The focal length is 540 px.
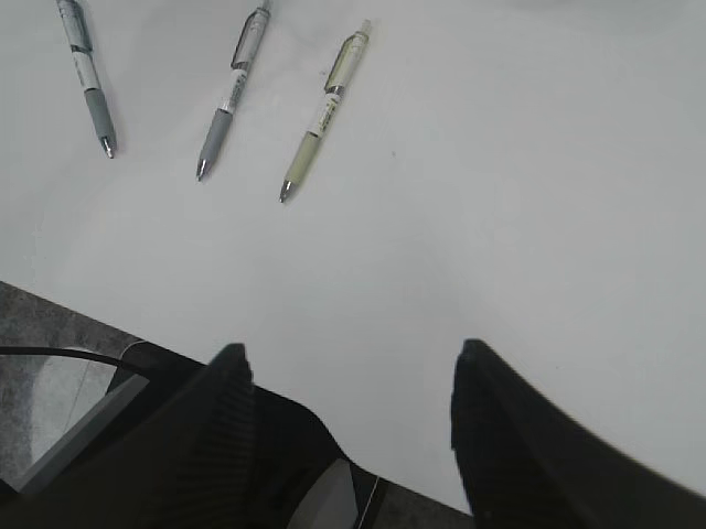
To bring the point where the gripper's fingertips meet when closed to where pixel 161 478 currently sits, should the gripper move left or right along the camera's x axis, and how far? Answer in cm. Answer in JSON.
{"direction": "left", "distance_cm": 2.4}

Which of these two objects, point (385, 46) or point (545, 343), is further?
point (385, 46)

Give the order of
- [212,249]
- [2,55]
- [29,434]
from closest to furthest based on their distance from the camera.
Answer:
[212,249] → [2,55] → [29,434]

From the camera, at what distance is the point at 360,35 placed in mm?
401

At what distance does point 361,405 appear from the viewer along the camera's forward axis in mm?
382

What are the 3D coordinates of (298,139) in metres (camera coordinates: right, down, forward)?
(-0.042, -0.078, 0.406)

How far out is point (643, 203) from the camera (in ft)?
1.226

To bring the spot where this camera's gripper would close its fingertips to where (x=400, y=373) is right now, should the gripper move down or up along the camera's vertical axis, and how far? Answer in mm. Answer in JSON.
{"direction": "down", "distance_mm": 66}

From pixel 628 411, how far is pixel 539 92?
22.7cm

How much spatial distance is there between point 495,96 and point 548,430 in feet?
1.138

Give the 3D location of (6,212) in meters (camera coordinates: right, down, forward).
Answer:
(-0.272, -0.025, 0.425)

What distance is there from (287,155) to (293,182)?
0.025 m

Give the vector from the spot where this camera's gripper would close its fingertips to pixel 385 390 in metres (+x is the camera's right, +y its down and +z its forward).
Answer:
(0.023, 0.078, 0.260)

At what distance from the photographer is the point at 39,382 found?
118.2 centimetres

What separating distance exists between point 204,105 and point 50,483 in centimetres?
44.4

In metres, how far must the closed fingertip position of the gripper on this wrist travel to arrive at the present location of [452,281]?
0.271

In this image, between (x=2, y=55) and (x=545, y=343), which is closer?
(x=545, y=343)

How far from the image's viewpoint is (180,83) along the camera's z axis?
0.420m

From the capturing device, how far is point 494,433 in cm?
9.2

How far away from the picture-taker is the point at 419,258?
1.270 feet

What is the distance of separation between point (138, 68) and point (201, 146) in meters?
0.082

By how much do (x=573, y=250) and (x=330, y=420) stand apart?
20.7cm

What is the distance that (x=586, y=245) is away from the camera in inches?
14.76

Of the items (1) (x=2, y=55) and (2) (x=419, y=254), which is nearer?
(2) (x=419, y=254)

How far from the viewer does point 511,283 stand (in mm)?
378

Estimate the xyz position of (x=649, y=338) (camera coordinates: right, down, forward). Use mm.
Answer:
(196, 64, 365)

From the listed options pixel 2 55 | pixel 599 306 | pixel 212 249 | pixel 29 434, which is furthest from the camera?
pixel 29 434
